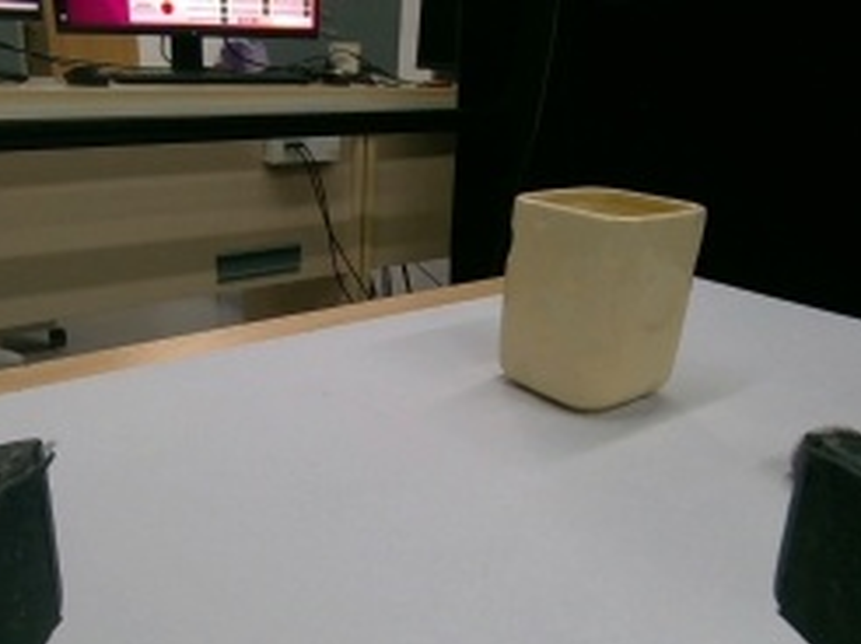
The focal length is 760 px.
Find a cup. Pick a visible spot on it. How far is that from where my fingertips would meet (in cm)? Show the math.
Where the fingertips would meet: at (401, 470), depth ~ 11.4 cm
Cup: at (607, 243), depth ~ 38.3 cm
Forward = object depth - fingertip depth = 38.3 - 11.4 = 26.9 cm
Right of the fingertips ~ 12.7 cm
Down from the fingertips ~ -9.7 cm
Straight-line distance = sqrt(forward**2 + right**2 + down**2) = sqrt(26.9**2 + 12.7**2 + (-9.7)**2) = 31.3 cm
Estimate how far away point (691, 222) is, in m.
0.400
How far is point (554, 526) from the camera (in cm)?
32.4
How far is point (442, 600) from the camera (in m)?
0.279
